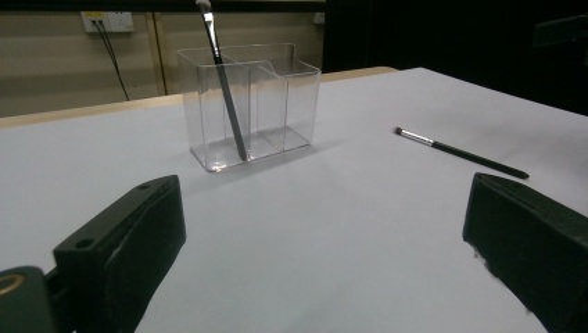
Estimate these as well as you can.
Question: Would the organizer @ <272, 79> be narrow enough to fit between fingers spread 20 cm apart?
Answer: yes

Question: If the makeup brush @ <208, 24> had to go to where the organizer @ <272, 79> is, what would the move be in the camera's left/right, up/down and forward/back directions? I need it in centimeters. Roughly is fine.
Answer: right 6 cm; down 5 cm; back 1 cm

